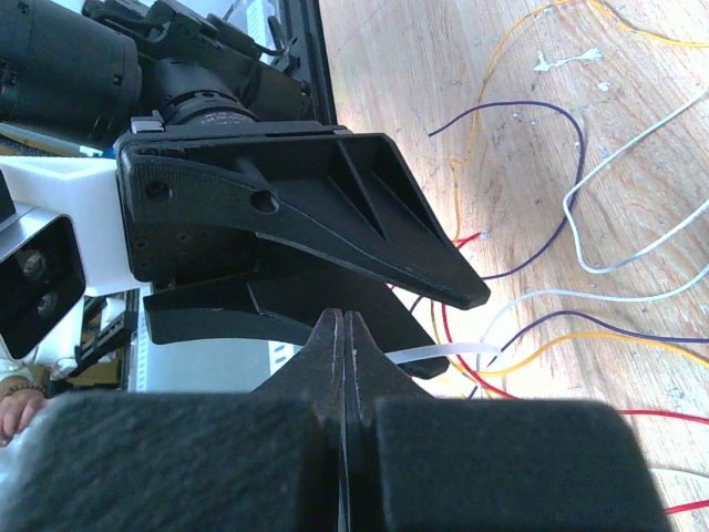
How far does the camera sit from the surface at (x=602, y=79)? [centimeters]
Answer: Somewhere near 24.7 cm.
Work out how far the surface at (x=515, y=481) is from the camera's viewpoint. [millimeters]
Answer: Depth: 29 mm.
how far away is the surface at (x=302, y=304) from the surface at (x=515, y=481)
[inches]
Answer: 6.1 in
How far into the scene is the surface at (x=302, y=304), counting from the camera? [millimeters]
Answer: 180 mm.
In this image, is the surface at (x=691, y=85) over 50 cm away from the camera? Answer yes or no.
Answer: no
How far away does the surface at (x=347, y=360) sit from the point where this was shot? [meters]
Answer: That's 0.098 m.
